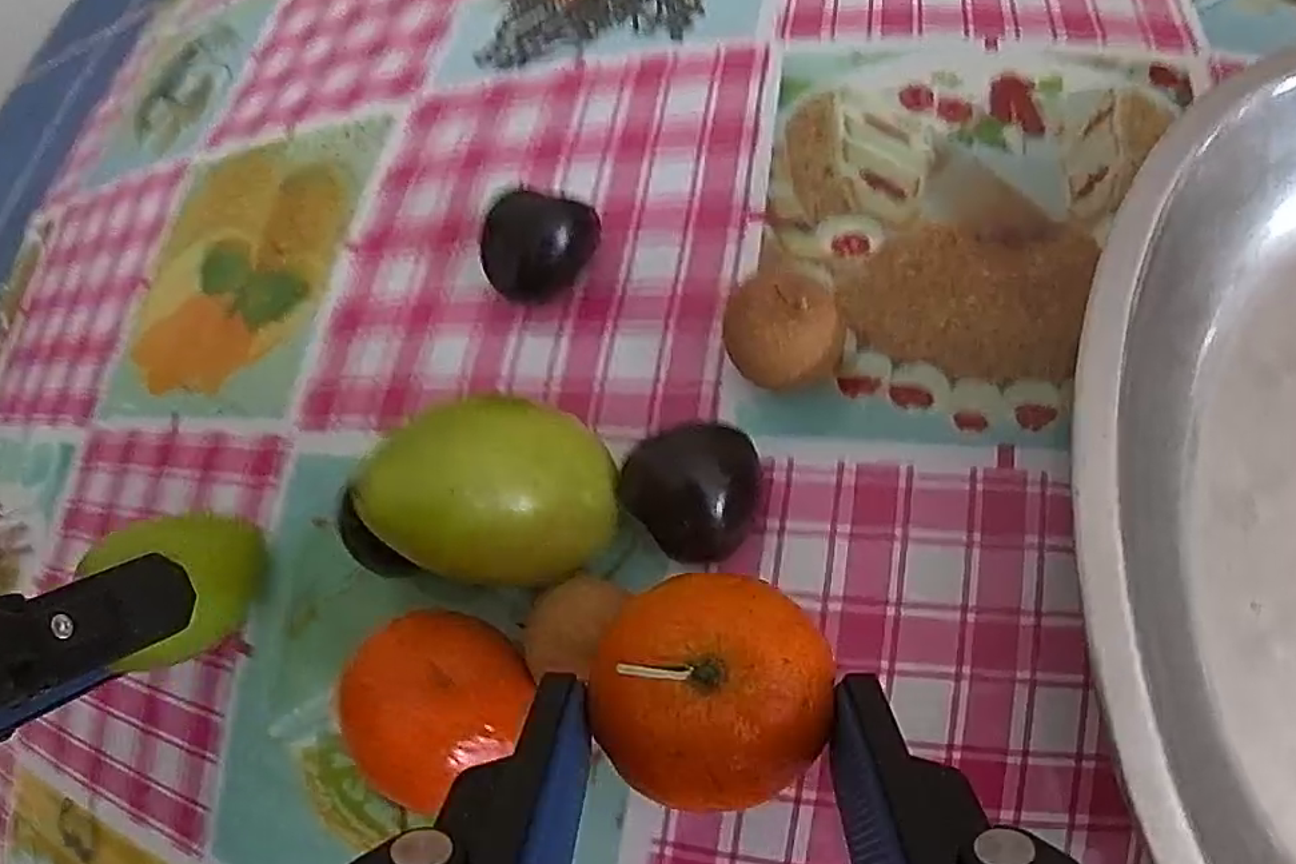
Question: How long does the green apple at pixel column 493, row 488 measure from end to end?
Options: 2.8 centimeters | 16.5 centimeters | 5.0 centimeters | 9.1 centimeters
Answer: 5.0 centimeters

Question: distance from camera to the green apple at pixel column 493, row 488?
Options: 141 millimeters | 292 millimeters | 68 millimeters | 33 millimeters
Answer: 141 millimeters

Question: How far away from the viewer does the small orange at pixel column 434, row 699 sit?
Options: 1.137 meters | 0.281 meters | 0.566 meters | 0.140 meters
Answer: 0.140 meters

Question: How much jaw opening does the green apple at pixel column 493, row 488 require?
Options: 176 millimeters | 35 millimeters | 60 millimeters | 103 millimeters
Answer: 35 millimeters

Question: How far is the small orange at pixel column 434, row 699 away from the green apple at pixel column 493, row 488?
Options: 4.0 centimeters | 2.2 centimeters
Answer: 4.0 centimeters

